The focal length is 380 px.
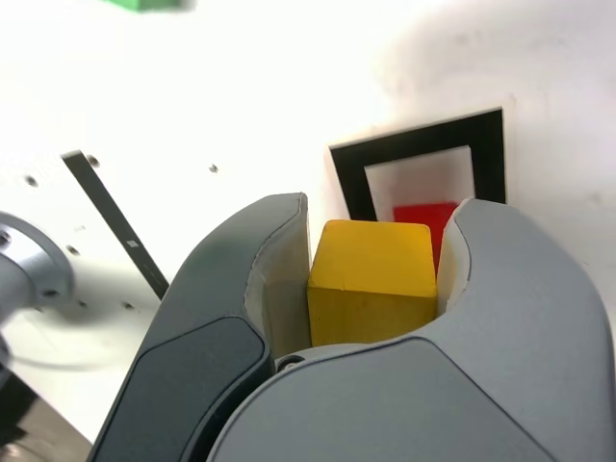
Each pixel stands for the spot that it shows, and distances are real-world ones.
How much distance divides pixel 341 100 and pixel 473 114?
73 mm

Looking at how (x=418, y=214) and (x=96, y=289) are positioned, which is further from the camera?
(x=96, y=289)

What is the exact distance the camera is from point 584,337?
0.197ft

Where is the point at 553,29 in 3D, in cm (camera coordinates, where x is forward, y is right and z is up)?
(17.7, 11.9, 9.6)

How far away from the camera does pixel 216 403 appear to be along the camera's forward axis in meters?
0.06

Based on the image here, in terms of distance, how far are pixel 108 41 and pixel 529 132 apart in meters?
0.24

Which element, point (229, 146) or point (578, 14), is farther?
point (229, 146)

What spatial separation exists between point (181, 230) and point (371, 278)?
209 mm

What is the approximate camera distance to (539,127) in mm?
203

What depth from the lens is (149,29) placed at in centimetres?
20.9

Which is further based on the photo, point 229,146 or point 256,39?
point 229,146

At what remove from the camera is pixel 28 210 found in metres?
0.30

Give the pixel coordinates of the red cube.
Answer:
[425, 221]

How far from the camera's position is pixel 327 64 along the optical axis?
0.668 ft

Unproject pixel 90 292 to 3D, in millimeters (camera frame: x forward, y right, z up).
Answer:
(351, -201, -57)

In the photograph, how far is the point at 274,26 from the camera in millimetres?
198

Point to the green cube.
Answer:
(148,5)

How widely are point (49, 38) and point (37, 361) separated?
38.9 centimetres

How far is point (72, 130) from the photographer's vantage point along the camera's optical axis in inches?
10.03

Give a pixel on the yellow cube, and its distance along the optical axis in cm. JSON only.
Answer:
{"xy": [370, 281], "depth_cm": 11.4}
